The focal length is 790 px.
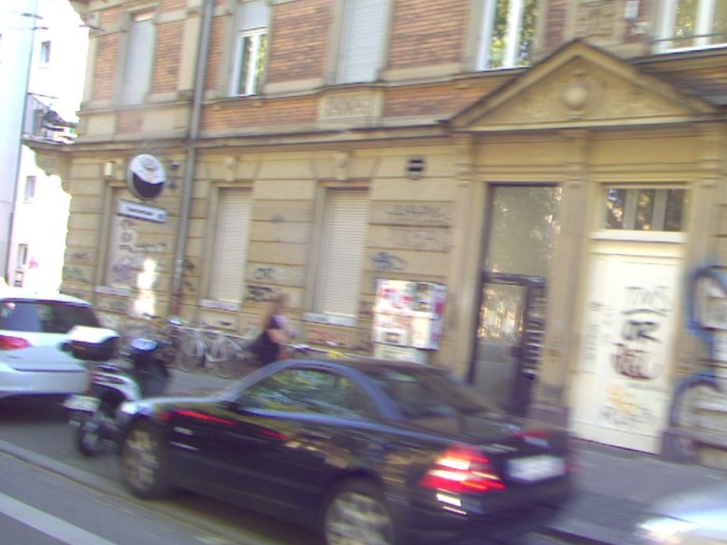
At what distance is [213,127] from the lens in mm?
17377

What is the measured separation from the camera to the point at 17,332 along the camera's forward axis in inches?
363

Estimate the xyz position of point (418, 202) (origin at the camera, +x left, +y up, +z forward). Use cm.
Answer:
(-95, 112, 1335)

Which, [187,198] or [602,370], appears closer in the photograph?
[602,370]

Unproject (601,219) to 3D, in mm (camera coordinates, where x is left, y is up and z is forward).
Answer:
(-3474, 760, 11237)

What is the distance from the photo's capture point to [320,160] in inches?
594

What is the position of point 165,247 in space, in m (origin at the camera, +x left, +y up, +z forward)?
(4.12, 0.46, 17.76)

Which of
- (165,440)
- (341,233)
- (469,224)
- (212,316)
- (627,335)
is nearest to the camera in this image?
(165,440)

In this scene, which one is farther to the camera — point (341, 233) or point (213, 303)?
point (213, 303)

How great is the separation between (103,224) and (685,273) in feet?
46.1

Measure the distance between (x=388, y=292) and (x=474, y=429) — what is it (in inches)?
323

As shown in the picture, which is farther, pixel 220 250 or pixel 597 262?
pixel 220 250

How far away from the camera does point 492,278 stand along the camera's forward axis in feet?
40.7

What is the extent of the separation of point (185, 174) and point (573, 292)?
9.58m

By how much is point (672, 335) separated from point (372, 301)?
17.5 ft

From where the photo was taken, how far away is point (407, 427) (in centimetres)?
488

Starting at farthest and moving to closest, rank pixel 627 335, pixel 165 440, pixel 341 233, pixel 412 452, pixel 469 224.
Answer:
pixel 341 233
pixel 469 224
pixel 627 335
pixel 165 440
pixel 412 452

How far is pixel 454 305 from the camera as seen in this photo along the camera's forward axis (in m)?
12.5

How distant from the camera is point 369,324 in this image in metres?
13.7

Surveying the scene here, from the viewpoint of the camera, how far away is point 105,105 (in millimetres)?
20032

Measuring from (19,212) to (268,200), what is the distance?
23.6 m

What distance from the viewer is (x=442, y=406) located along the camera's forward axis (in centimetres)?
552

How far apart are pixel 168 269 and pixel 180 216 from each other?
1097 millimetres
